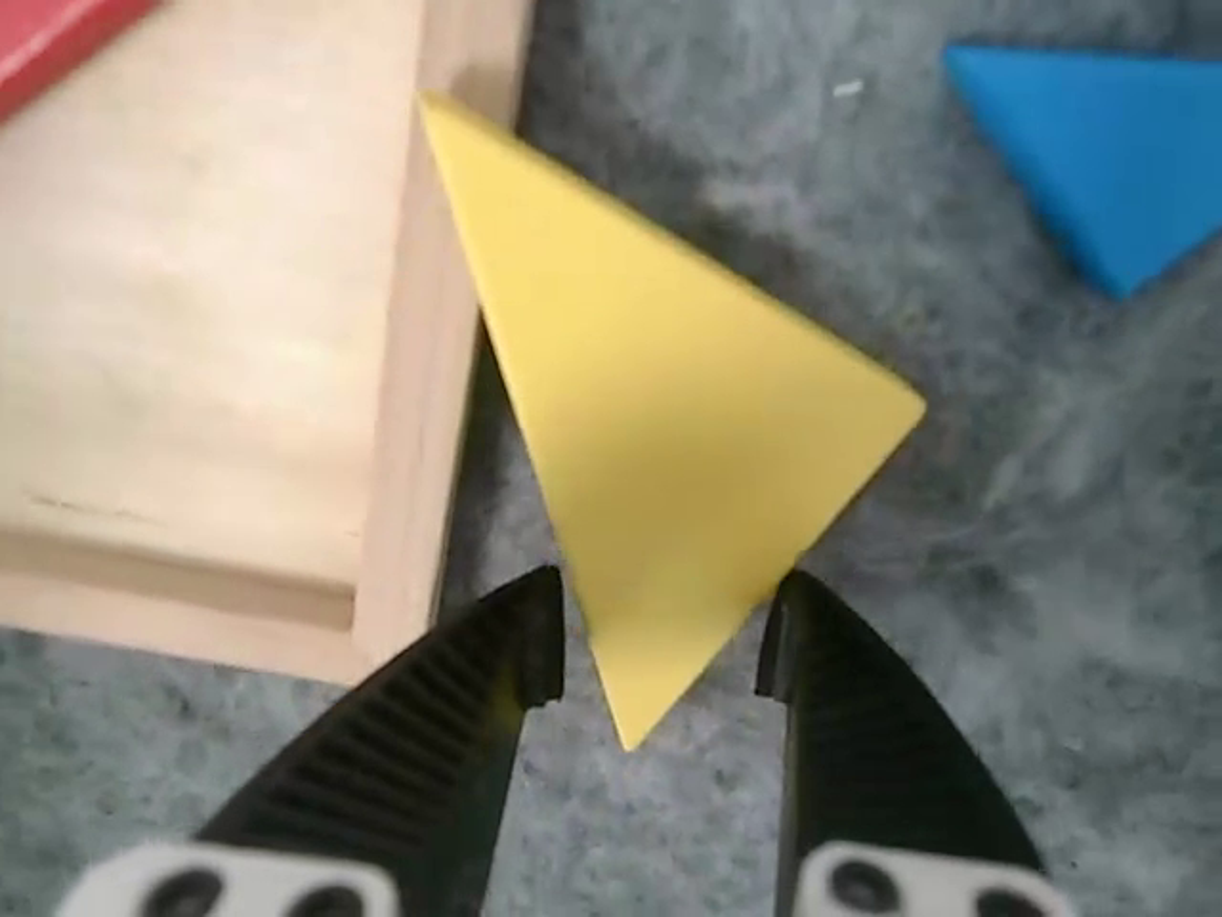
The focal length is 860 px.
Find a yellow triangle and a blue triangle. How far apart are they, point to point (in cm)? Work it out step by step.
Yellow triangle: at (661, 421), depth ≈ 10.2 cm
Blue triangle: at (1110, 153), depth ≈ 9.3 cm
Difference in the image plane ≈ 5.6 cm
Depth difference = 10.2 - 9.3 = 0.9 cm
Distance = sqrt(difference in the image plane^2 + depth difference^2) = sqrt(5.6^2 + 0.9^2) = 5.7 cm
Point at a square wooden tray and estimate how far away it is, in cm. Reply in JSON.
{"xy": [430, 384], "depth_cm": 10.9}
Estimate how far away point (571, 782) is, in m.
0.15
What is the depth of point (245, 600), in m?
0.12
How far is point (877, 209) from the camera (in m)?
0.10
